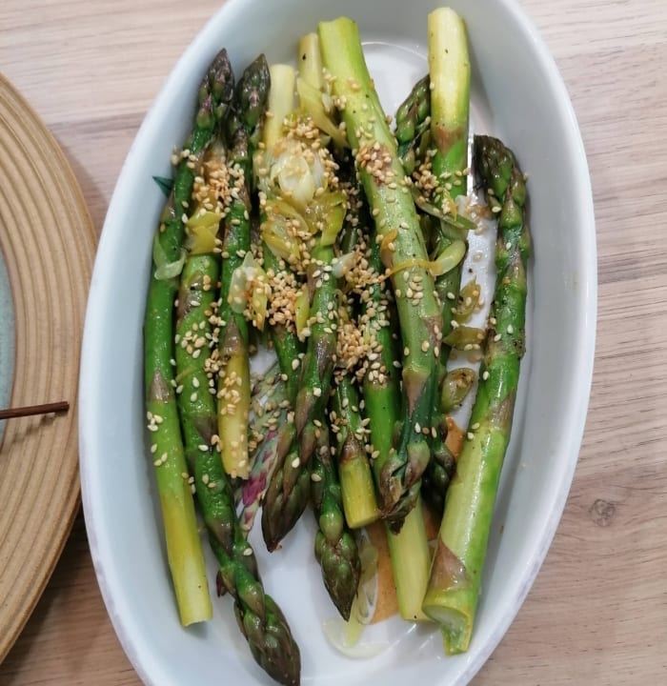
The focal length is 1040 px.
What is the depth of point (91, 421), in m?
0.309
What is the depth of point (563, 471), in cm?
30.2
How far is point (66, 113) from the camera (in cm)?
37.4
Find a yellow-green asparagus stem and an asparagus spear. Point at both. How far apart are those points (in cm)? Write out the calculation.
Yellow-green asparagus stem: at (163, 355), depth: about 33.3 cm
Asparagus spear: at (217, 482), depth: about 32.6 cm
Gap across the image: about 4.4 cm
Depth gap = 33.3 - 32.6 = 0.7 cm
Straight-line distance = sqrt(gap across the image^2 + depth gap^2) = sqrt(4.4^2 + 0.7^2) = 4.5 cm
